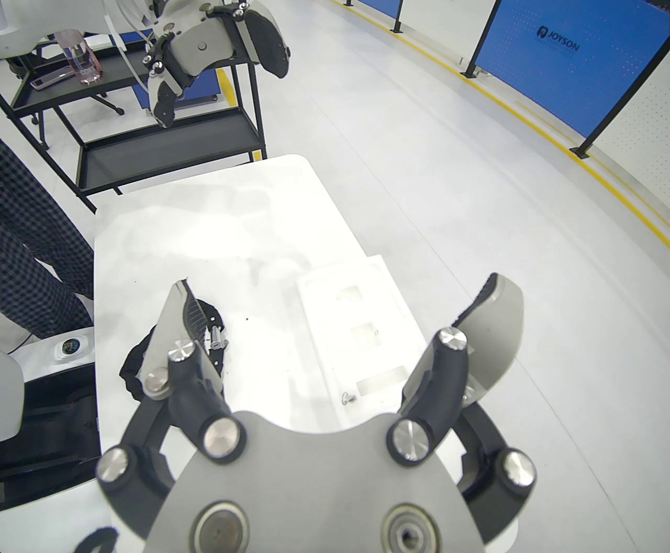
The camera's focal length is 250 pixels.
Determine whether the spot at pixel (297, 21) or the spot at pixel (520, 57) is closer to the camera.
spot at pixel (520, 57)

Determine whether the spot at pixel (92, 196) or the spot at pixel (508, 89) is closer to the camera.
spot at pixel (92, 196)

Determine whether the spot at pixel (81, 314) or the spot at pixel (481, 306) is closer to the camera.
spot at pixel (481, 306)

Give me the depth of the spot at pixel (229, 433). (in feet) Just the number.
0.2

